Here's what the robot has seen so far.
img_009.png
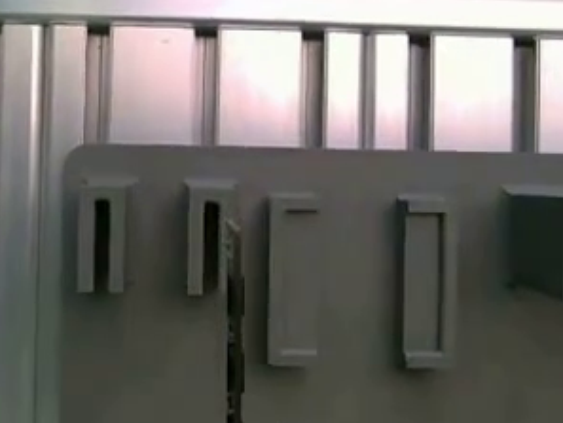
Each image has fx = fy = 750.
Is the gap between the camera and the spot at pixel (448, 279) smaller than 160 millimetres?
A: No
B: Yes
A
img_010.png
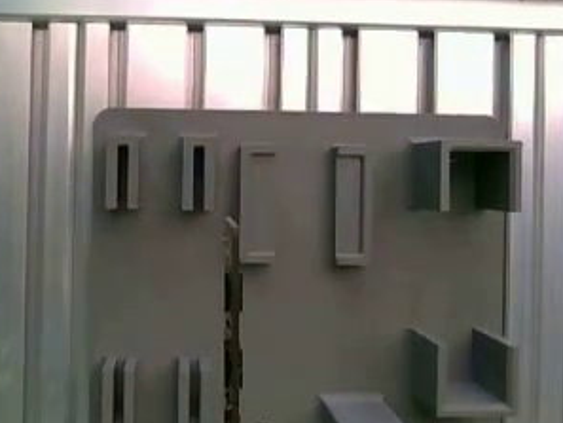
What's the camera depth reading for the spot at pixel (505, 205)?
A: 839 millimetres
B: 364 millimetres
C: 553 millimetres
B
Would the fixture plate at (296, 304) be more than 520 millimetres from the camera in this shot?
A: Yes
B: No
B
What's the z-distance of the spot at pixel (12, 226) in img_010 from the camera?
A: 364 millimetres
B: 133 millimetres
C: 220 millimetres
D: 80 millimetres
A
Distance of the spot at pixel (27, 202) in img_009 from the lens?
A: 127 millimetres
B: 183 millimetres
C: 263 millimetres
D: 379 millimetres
C
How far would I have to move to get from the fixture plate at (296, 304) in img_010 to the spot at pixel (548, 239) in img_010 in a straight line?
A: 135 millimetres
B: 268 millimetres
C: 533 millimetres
A
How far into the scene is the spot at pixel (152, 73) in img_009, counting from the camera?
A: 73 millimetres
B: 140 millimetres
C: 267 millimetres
C
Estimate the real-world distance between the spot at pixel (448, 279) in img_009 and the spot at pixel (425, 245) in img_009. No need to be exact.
14 millimetres
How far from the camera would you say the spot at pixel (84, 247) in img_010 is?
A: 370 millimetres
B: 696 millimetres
A
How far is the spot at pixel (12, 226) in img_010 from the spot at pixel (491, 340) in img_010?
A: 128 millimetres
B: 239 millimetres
B
